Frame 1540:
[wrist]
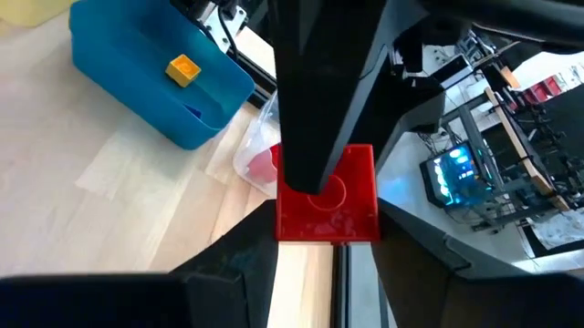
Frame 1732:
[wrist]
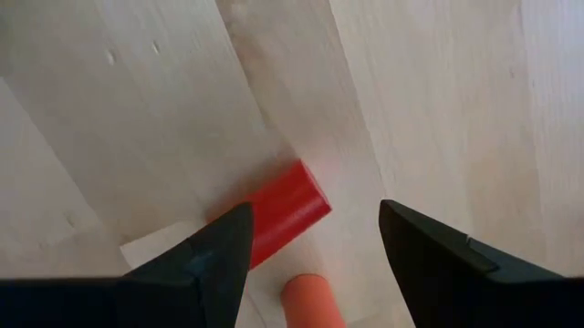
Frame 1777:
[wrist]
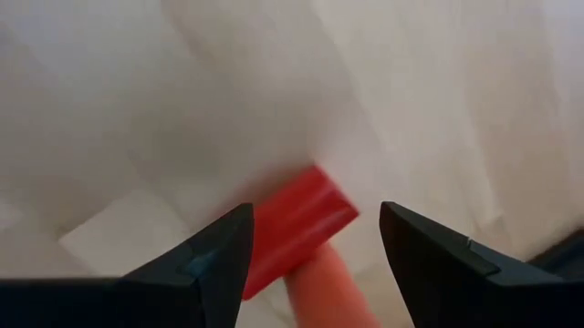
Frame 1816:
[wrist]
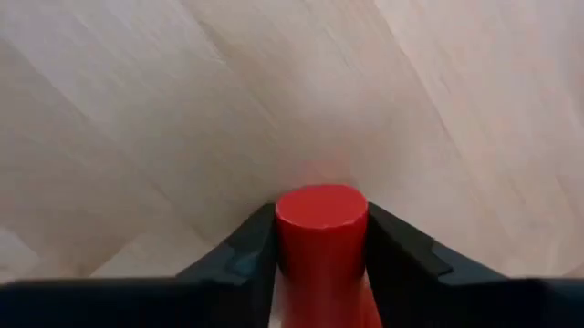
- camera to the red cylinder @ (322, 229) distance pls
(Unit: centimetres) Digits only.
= 8.1
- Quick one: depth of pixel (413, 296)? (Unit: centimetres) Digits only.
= 6.8
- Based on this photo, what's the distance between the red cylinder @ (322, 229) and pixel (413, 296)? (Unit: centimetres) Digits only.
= 2.7
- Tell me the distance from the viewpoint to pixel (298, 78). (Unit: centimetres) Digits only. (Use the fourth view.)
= 9.5
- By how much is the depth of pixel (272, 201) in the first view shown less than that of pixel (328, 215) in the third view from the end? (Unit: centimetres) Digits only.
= 5.9
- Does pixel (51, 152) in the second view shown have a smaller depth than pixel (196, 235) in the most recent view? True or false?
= False
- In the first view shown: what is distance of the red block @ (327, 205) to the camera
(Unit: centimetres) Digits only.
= 9.3
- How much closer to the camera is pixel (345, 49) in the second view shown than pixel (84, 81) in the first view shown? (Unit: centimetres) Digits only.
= 19.0
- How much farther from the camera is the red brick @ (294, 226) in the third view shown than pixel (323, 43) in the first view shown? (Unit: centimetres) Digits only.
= 3.3
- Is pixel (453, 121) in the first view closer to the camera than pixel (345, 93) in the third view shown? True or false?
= False
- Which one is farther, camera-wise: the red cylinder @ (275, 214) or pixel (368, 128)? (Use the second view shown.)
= pixel (368, 128)
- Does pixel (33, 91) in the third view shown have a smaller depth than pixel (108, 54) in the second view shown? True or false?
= True
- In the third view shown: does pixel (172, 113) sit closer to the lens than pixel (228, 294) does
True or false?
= False
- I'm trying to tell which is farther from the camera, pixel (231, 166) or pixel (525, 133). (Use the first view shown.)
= pixel (525, 133)
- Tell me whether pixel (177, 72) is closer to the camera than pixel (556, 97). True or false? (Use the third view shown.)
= True
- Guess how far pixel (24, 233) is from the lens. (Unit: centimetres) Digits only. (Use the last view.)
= 9.8
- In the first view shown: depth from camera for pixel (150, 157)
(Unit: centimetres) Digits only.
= 33.9
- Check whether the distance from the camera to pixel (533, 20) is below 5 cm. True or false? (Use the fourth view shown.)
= False
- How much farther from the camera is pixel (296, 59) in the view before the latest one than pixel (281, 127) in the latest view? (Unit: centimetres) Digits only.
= 2.4
